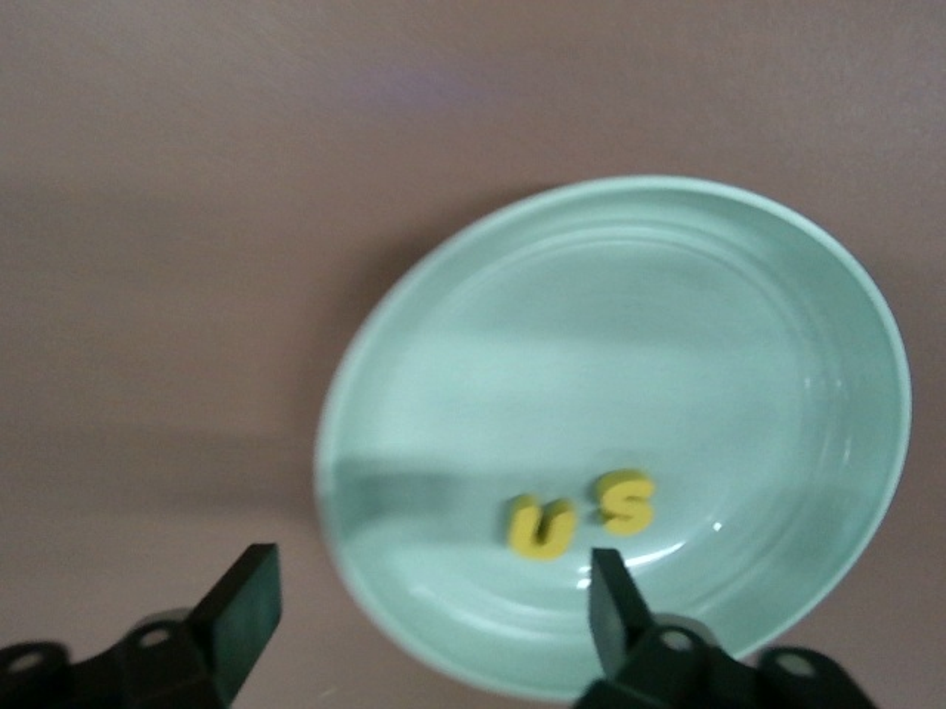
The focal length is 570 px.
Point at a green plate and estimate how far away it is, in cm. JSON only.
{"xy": [665, 325], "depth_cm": 19.6}
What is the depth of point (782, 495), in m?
0.219
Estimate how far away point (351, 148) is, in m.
0.176
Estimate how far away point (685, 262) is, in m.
0.186
